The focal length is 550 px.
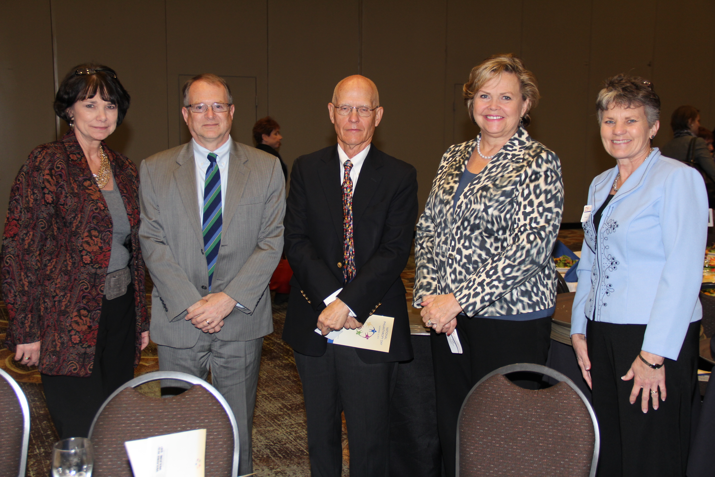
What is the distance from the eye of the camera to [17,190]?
2025 millimetres

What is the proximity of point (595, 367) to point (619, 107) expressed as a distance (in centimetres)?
93

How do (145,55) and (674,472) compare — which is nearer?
(674,472)

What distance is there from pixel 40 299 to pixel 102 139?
678mm

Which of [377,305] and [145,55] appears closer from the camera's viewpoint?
[377,305]

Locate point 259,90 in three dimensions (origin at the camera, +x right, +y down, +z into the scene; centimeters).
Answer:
(-159, -240, 894)

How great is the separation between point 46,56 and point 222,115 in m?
7.05

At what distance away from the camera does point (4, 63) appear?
24.8ft

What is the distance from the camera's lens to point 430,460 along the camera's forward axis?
250 centimetres

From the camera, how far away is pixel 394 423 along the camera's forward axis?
2.51 m

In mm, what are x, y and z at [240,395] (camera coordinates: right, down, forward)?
(-473, 637, 2232)

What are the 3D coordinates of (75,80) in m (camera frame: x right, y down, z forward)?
(-1.10, -0.62, 2.15)

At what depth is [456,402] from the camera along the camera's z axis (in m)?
2.14

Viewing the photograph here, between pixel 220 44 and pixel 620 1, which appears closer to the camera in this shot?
pixel 220 44

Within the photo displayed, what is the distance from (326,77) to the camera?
9.27m

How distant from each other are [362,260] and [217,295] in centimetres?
59

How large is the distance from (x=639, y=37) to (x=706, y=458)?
11.3 meters

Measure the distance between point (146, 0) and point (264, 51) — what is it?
1.86 meters

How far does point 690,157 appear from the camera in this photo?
6.15 meters

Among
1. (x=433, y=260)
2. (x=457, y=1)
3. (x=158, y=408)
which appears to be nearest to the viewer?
(x=158, y=408)

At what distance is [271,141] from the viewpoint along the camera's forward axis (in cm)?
653

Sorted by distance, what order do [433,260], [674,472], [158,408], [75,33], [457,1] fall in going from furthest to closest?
[457,1]
[75,33]
[433,260]
[674,472]
[158,408]

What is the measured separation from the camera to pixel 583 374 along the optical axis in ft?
6.84
